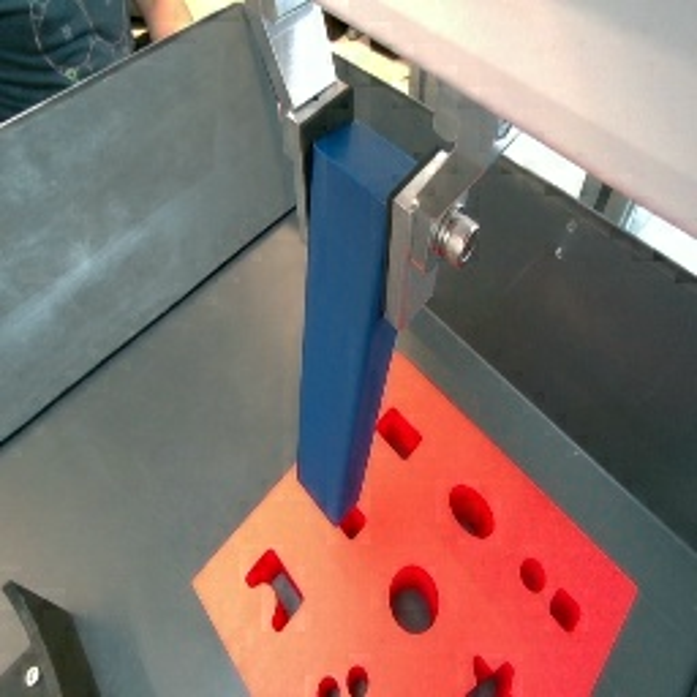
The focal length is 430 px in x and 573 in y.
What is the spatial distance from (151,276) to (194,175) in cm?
10.9

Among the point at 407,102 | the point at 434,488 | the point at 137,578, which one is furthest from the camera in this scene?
the point at 407,102

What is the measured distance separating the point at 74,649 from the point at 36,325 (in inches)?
10.11

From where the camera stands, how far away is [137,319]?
1.618 ft

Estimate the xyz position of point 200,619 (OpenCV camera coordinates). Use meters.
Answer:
(-0.117, 0.169, 0.350)

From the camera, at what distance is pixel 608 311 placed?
1.145 ft

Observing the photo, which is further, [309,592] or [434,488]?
[434,488]

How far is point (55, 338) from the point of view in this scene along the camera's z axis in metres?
0.46

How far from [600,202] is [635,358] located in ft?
0.36

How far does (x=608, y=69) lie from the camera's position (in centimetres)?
6.1

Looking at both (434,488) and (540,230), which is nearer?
(434,488)

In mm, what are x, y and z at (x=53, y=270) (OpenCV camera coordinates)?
(-312, -63, 457)

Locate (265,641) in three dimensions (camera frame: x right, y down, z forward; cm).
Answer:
(-5.3, 15.4, 29.6)

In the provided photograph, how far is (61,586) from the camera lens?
1.208 feet

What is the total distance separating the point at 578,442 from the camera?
0.40 meters

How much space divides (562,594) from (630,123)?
0.31 metres

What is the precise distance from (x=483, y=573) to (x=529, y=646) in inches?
1.73

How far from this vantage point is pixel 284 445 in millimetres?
420

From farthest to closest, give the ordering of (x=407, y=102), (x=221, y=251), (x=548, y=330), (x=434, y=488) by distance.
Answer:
(x=221, y=251) > (x=407, y=102) > (x=548, y=330) > (x=434, y=488)

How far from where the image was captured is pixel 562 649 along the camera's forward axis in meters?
0.28

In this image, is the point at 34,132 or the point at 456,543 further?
the point at 34,132

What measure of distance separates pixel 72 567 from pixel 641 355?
0.51m

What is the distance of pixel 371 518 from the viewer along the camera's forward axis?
1.088 feet
